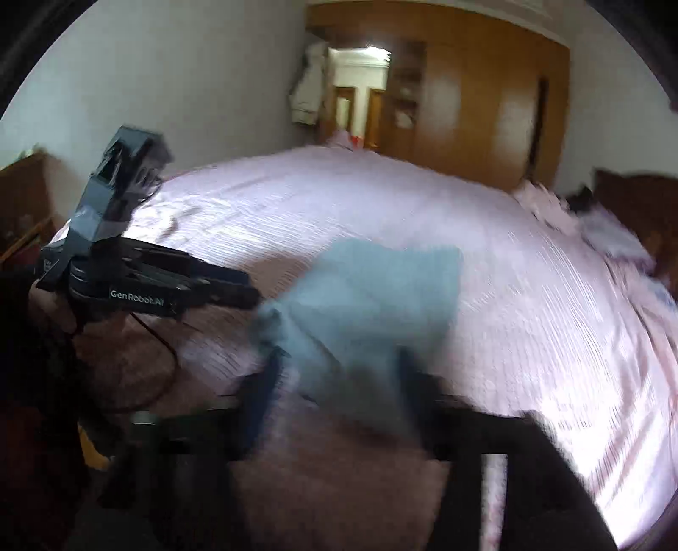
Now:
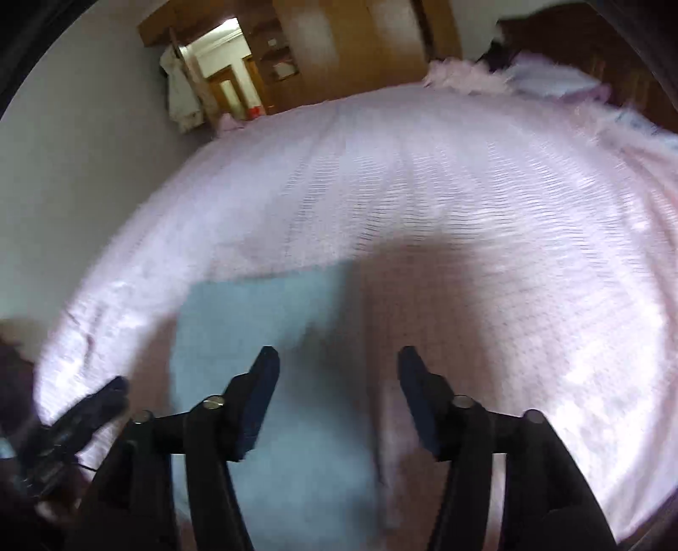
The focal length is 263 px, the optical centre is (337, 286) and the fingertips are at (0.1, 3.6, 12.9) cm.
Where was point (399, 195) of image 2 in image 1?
[480, 271]
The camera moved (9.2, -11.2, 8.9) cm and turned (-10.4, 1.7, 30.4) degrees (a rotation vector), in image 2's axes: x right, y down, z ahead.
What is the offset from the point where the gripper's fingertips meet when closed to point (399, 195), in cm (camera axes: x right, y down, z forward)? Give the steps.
Match in image 1: (480, 271)
Lens distortion: too large to triangulate
Depth ≈ 31.4 cm
Right of the camera ≈ 7.9 cm
Down from the camera ≈ -11.6 cm
From the fingertips = (right, down, depth) - fingertips = (7.9, -11.6, 31.4) - (0.1, 3.6, 12.9) = (7.8, -15.2, 18.5) cm
Is that point where the fingertips would close? no
